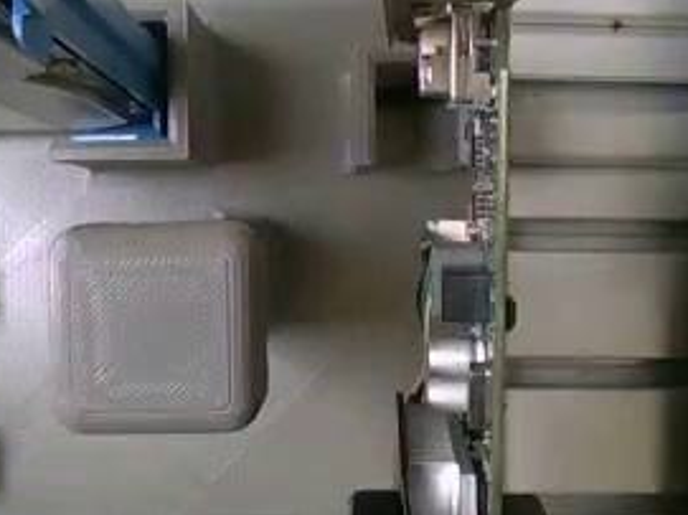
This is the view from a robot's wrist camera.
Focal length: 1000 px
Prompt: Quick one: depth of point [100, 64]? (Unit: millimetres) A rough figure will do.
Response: The camera sees point [100, 64] at a depth of 184 mm.

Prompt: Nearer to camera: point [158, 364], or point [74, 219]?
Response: Between point [158, 364] and point [74, 219], the one closer to the camera is point [158, 364].

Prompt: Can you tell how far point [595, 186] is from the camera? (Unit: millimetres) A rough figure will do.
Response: The distance between the camera and point [595, 186] comes out to 283 mm.

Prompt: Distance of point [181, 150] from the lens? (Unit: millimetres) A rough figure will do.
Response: Seen from the camera, point [181, 150] lies at a depth of 233 mm.

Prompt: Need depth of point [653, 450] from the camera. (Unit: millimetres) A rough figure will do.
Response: Seen from the camera, point [653, 450] lies at a depth of 285 mm.

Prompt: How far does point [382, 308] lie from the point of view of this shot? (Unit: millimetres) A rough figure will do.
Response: Point [382, 308] appears at a camera distance of 276 mm.

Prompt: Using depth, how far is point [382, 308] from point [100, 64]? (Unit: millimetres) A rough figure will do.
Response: Between point [382, 308] and point [100, 64], the distance is 118 mm.

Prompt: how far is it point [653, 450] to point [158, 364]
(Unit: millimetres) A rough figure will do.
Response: The 3D distance between point [653, 450] and point [158, 364] comes to 193 mm.

